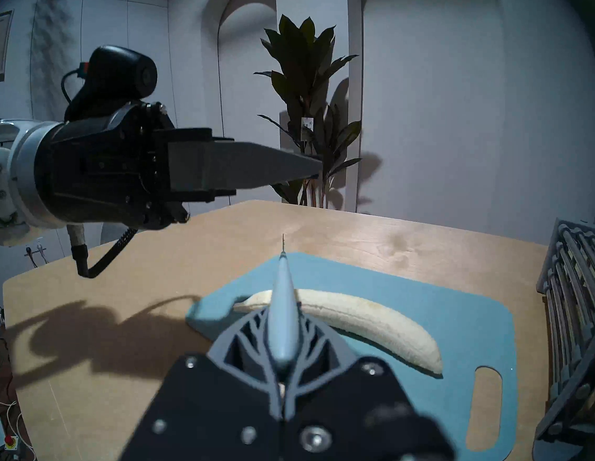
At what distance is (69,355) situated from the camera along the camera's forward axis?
0.581ft

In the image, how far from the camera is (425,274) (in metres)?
0.310

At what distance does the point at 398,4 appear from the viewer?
1.266 meters

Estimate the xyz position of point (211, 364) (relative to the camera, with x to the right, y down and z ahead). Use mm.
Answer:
(-26, 40, 72)

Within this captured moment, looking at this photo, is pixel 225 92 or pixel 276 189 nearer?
pixel 276 189

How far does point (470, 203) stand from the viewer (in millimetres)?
1368

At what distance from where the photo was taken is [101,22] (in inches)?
60.26

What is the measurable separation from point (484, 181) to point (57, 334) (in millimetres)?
1692

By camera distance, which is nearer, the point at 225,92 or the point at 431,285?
the point at 431,285

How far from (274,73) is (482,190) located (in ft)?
4.138

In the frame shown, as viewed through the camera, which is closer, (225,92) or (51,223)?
(51,223)

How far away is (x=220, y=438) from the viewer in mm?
49

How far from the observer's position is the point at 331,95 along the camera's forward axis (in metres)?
1.458

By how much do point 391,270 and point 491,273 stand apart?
0.429 feet

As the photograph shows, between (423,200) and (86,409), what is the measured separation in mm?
1678

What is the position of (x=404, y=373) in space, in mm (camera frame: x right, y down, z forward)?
(77, 102, 171)

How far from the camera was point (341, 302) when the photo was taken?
0.211 meters
